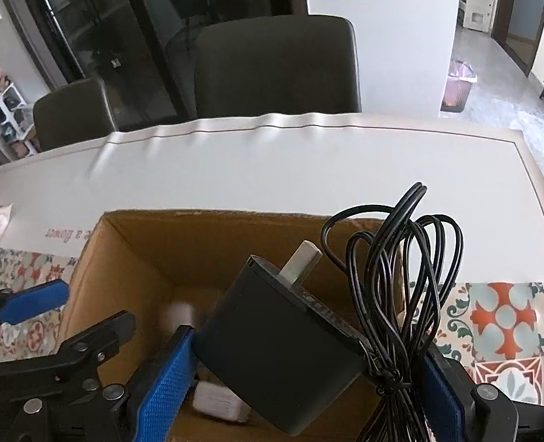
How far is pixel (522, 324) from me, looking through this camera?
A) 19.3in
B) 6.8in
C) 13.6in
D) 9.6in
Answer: D)
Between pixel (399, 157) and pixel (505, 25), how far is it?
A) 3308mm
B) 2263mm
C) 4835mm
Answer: A)
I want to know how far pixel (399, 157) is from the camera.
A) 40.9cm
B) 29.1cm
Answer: A)
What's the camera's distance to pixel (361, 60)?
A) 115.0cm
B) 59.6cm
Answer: A)
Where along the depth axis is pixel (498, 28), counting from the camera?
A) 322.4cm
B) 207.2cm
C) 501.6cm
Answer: B)
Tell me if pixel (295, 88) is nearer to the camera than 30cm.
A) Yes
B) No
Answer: B)
